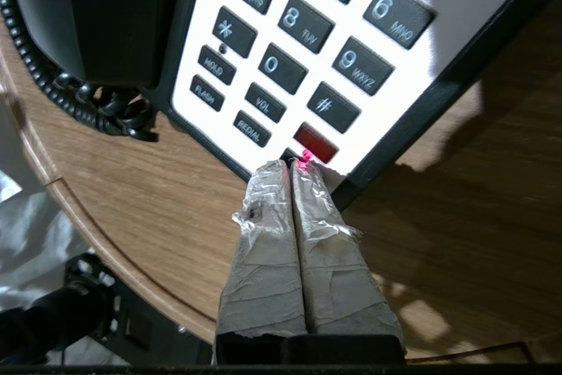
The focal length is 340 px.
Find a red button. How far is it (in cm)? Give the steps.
Pixel: (315, 144)
Endpoints: (298, 130), (333, 157)
Apparent size = √((333 − 298)² + (157 − 130)²) = 44 px
Physical size ≈ 1.4 cm
Distance from the camera = focal length × physical size / apparent size = 340 × 1.4 / 44 = 10.8 cm
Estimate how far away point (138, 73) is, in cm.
12.8
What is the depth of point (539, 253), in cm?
12.2
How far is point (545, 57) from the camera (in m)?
0.099
